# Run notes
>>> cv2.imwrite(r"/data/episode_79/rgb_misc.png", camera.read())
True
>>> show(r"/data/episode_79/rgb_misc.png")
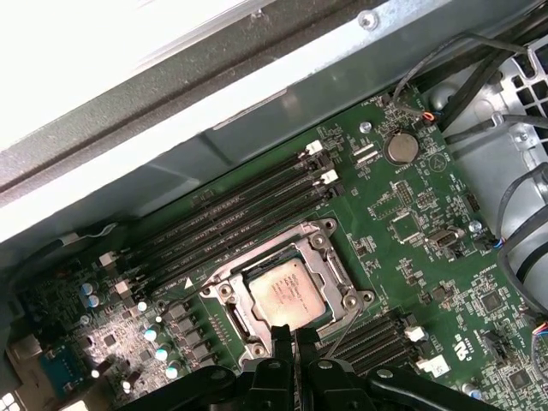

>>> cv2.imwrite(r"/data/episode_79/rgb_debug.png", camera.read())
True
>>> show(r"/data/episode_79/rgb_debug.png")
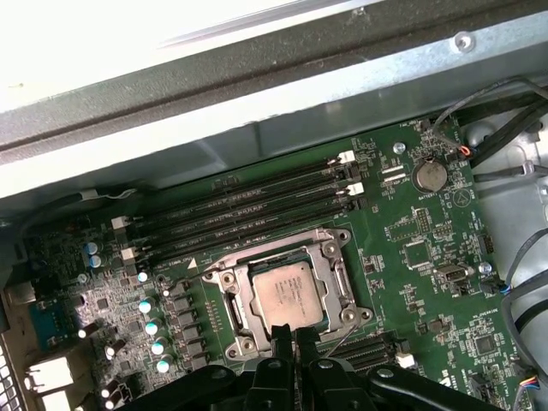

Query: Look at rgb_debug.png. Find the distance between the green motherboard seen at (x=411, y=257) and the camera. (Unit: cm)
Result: Approximately 22.8 centimetres
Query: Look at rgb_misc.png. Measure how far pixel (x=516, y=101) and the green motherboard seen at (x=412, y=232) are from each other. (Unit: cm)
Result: Approximately 11.9 centimetres
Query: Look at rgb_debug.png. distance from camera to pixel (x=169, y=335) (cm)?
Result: Approximately 22.8 centimetres
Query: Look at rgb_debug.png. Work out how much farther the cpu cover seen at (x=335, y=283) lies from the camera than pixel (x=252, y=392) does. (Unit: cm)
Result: Approximately 13.1 centimetres
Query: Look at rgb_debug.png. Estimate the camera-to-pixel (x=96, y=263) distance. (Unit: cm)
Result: Approximately 21.8 centimetres
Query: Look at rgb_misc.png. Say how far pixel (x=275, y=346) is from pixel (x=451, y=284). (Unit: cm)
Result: Approximately 16.1 centimetres
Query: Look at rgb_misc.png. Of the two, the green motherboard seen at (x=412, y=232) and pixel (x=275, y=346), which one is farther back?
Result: The green motherboard seen at (x=412, y=232)
